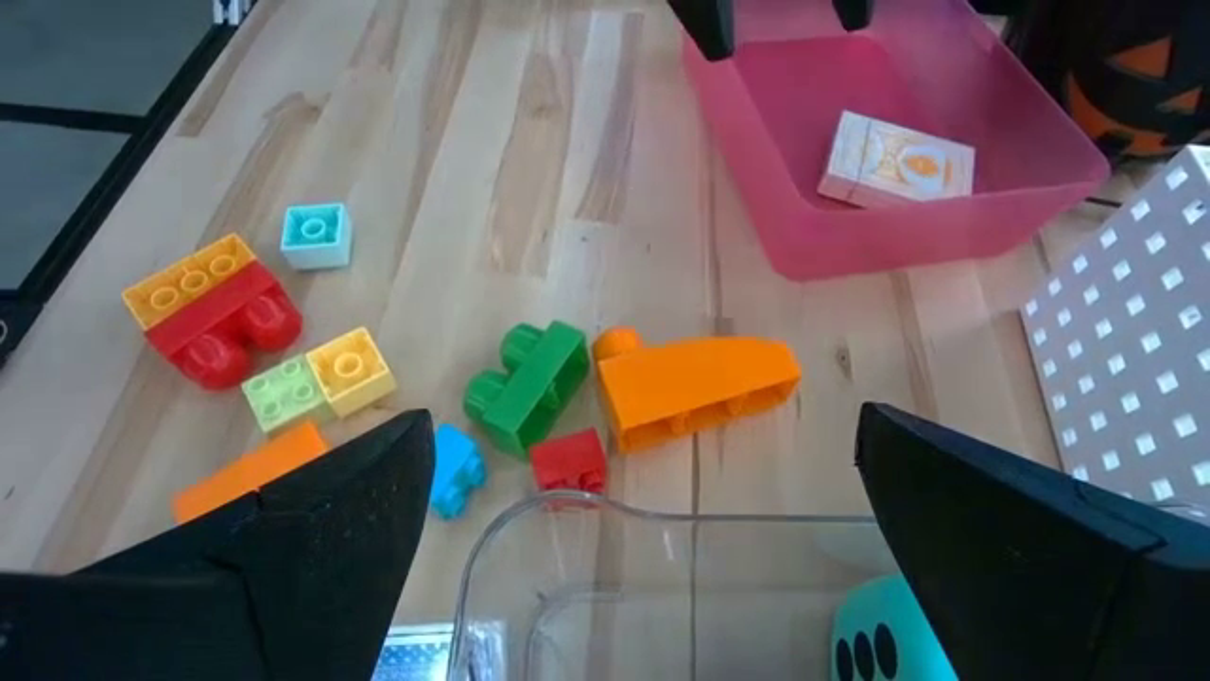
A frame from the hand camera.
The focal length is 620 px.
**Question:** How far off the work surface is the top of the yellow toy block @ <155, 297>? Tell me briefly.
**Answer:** Its top is 0.9 inches up.

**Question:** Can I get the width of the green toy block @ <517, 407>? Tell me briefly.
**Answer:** About 1.6 inches.

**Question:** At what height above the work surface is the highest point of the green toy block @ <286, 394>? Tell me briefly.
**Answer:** It reaches 0.8 inches.

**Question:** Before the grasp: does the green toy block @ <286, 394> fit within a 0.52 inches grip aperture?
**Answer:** nope

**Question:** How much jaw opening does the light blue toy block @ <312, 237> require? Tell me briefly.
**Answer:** 1.4 inches, roughly.

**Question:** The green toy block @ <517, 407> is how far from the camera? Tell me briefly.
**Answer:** Maybe 11.3 inches.

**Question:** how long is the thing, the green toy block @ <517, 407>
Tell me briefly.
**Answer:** close to 2.6 inches

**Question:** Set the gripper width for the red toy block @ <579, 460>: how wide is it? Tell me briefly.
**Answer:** It's about 0.9 inches across.

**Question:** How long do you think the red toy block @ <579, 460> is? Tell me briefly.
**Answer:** My estimate is 1.3 inches.

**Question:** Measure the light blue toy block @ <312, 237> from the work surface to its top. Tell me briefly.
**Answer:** I'd say 0.9 inches.

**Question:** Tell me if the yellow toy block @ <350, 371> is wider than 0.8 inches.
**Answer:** yep

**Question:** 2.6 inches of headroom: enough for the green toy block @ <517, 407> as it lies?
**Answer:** yep

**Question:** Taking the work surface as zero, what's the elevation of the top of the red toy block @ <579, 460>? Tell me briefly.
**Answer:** Its top is 1.2 inches up.

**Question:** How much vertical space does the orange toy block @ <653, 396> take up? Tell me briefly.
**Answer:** It stands 1.2 inches high.

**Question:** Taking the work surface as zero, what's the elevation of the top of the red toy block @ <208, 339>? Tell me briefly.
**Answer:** It reaches 1.1 inches.

